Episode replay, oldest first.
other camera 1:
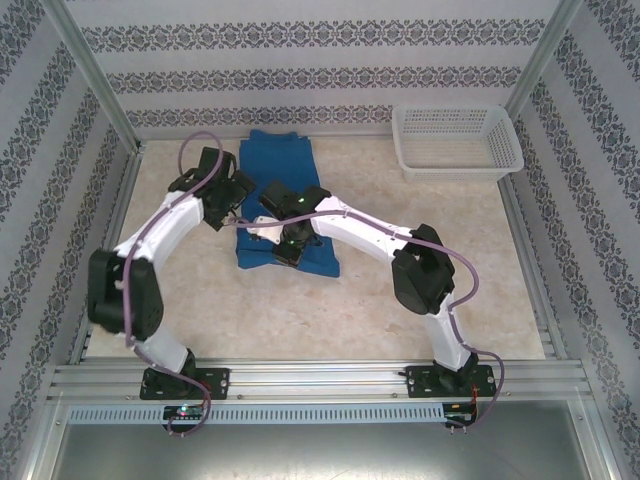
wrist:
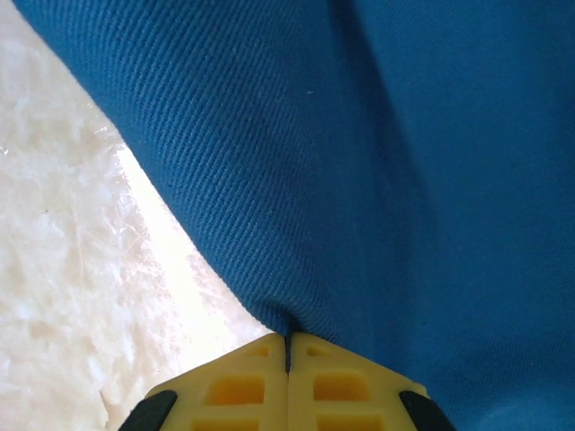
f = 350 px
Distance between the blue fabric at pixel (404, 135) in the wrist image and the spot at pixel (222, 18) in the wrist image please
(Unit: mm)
Roughly 97 mm.
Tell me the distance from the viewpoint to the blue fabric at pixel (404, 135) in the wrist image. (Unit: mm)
Roughly 148 mm.
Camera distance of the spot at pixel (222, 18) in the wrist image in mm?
Roughly 74 mm.
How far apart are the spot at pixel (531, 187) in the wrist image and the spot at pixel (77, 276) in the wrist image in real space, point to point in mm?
Roughly 227 mm.
